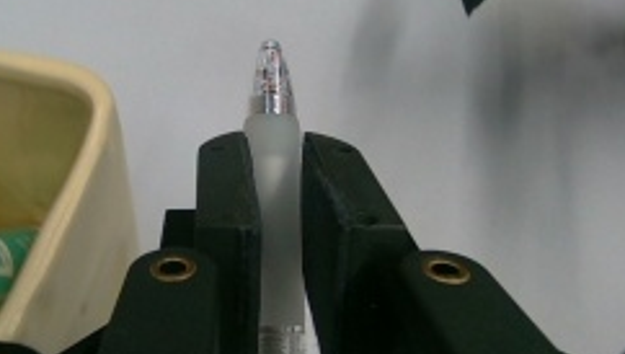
1. Let me know the depth of the point at (566,187).
about 29.1 cm
2. what depth is the slim frosted pen at (272,156) at
about 9.3 cm
3. Let me check the distance from the point at (34,37) to the slim frosted pen at (272,156).
about 25.4 cm
